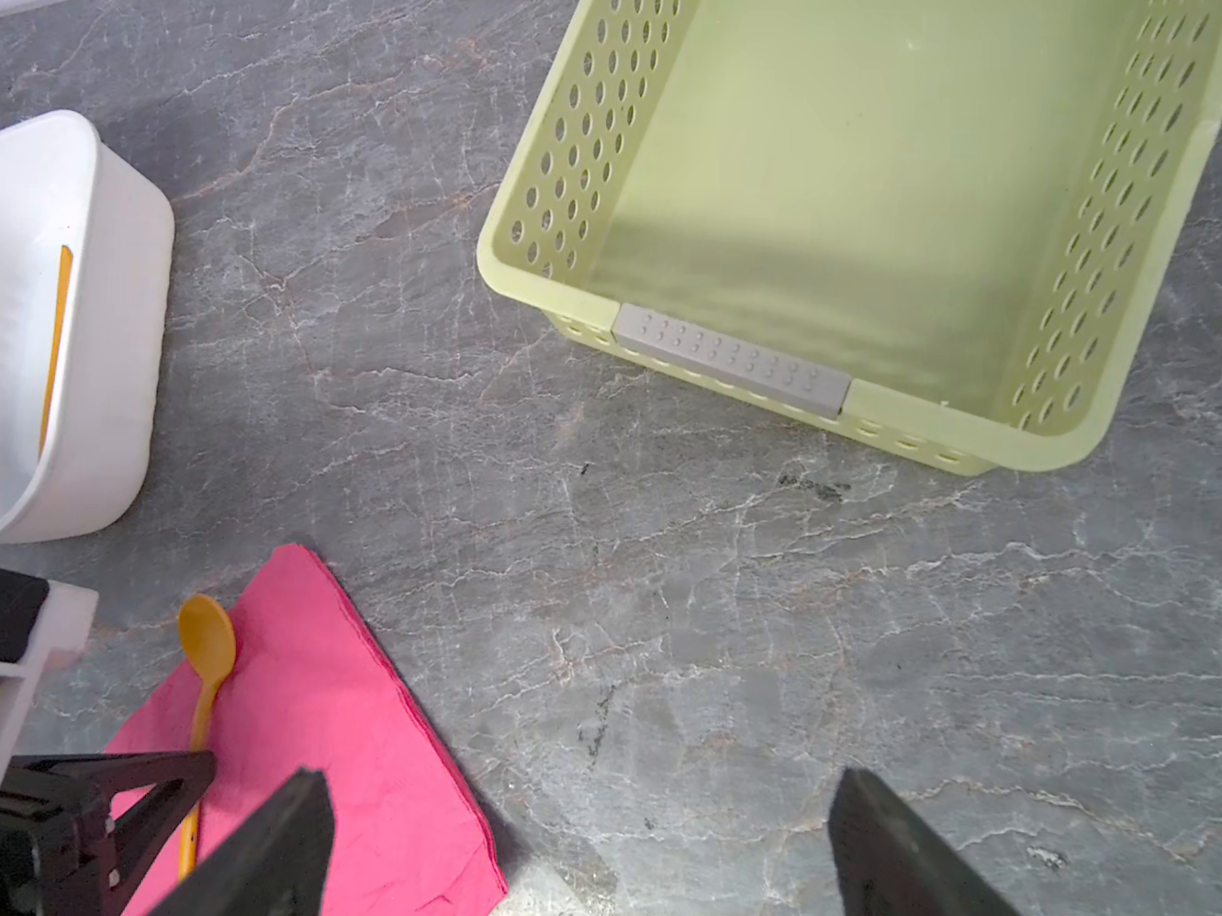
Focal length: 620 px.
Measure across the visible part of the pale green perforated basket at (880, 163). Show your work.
Physical size ≈ 21.3 cm
Edges: (576, 10), (1182, 225)
Size in the image = √((1182 - 576)² + (225 - 10)²) = 643 px
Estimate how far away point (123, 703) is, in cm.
34.9
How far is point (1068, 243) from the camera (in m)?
0.239
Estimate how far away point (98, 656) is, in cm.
36.2
